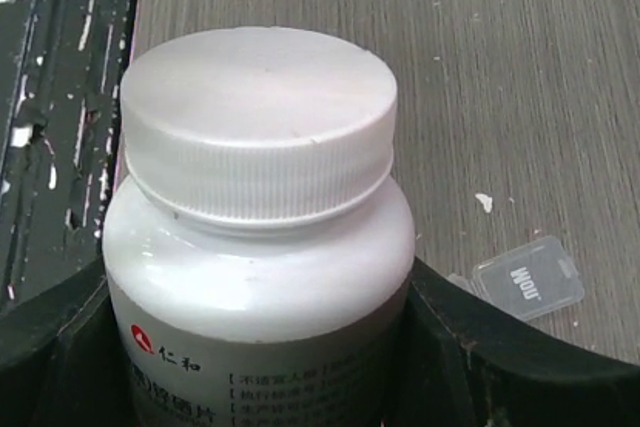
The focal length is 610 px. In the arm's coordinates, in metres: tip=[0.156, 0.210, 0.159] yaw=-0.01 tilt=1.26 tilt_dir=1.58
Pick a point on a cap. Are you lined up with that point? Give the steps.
Cap: at (258, 127)
Where the gripper would land if lowered straight down: (260, 245)
Offset right in the image ≈ 0.006 m
Offset up in the image ≈ -0.005 m, after correcting for the viewing angle (in raw pixels, the point is above the landing spot)
Image right, in the arm's axes = (cos(yaw), sin(yaw)) = (cos(-0.01), sin(-0.01)) = (1.000, -0.010)
Image up, in the arm's axes = (-sin(yaw), cos(yaw)) = (0.010, 1.000)
Move = offset right × image right + offset up × image up = 0.006 × (1.000, -0.010) + (-0.005) × (0.010, 1.000) = (0.006, -0.005) m
New position = tip + move = (0.156, 0.210) + (0.006, -0.005) = (0.162, 0.205) m
Distance to move = √(0.006² + (-0.005)²) = 0.008 m
Lined up (within 0.02 m)? 0.008 < 0.02, so yes
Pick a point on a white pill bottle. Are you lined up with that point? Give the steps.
White pill bottle: at (258, 235)
Where the gripper would land if lowered straight down: (260, 245)
Offset right in the image ≈ 0.005 m
Offset up in the image ≈ -0.017 m
Image right, in the arm's axes = (cos(yaw), sin(yaw)) = (cos(-0.01), sin(-0.01)) = (1.000, -0.010)
Image up, in the arm's axes = (-sin(yaw), cos(yaw)) = (0.010, 1.000)
Move = offset right × image right + offset up × image up = 0.005 × (1.000, -0.010) + (-0.017) × (0.010, 1.000) = (0.005, -0.017) m
New position = tip + move = (0.156, 0.210) + (0.005, -0.017) = (0.161, 0.193) m
Distance to move = √(0.005² + (-0.017)²) = 0.018 m
Lined up (within 0.02 m)? 0.018 < 0.02, so yes
